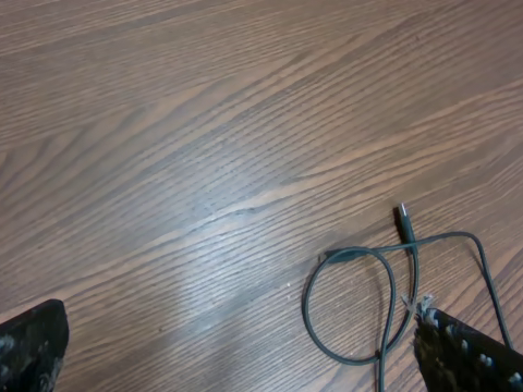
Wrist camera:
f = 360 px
What side-to-side motion aligns the claw with the plug near (403,218)?
Right by 15.0 cm
What's the along-axis gap between the gripper tips and the plug near (403,218)?
22.8 cm
